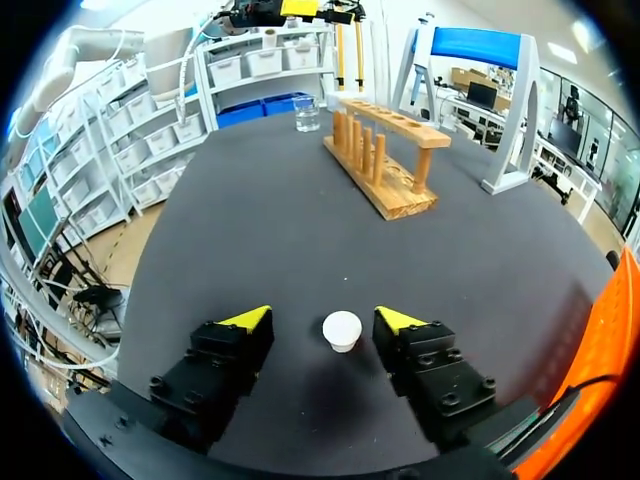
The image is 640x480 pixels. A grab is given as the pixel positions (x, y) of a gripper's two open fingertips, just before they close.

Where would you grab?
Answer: [[307, 338], [375, 335]]

